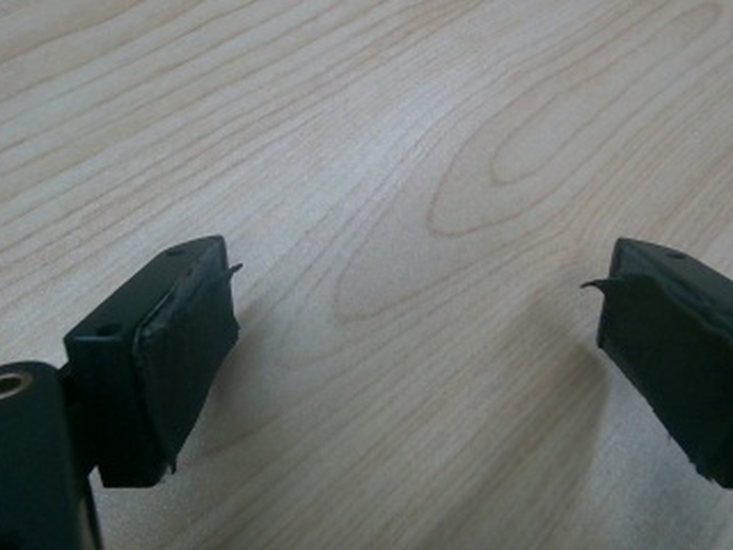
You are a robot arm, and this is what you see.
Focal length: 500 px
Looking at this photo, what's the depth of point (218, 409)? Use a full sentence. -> Looking through the camera, point (218, 409) is about 0.101 m away.
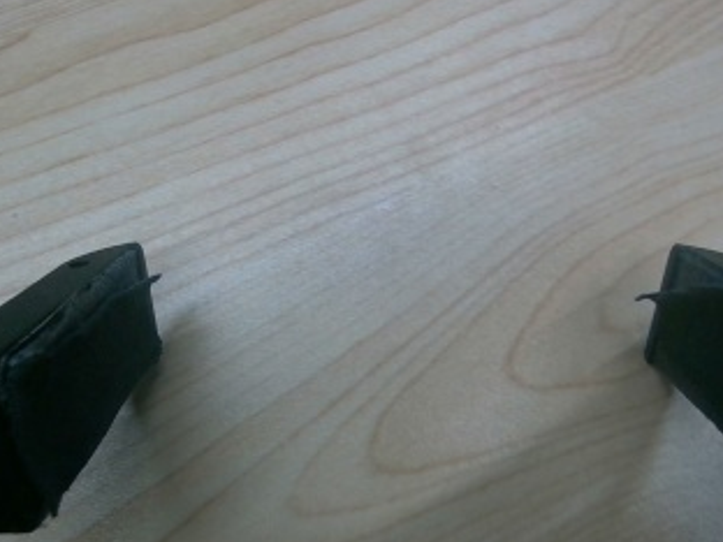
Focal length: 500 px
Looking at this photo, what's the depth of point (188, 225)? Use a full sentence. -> Looking through the camera, point (188, 225) is about 0.108 m away.
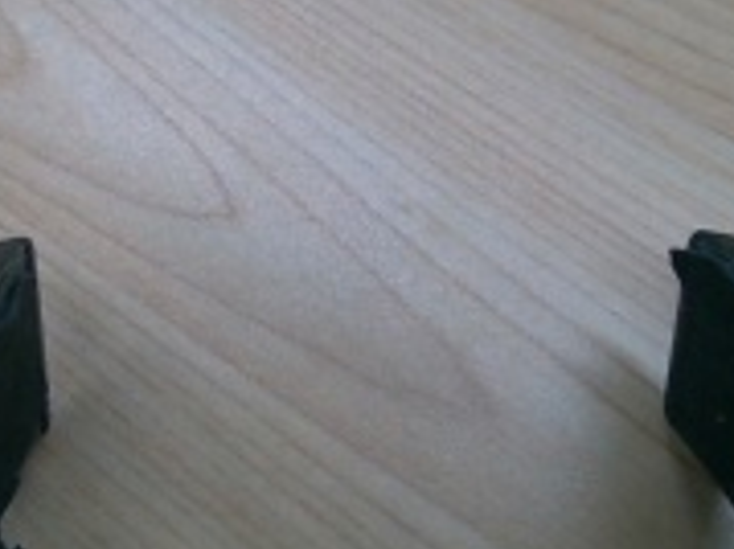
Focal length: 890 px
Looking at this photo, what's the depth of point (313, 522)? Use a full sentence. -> Looking through the camera, point (313, 522) is about 0.102 m away.
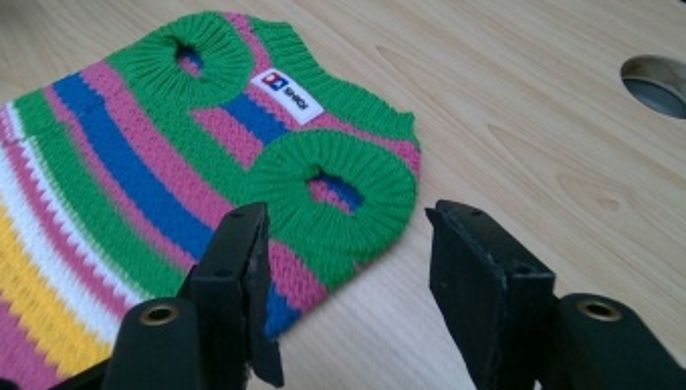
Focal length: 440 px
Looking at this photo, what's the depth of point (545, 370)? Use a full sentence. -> Looking through the camera, point (545, 370) is about 0.070 m away.
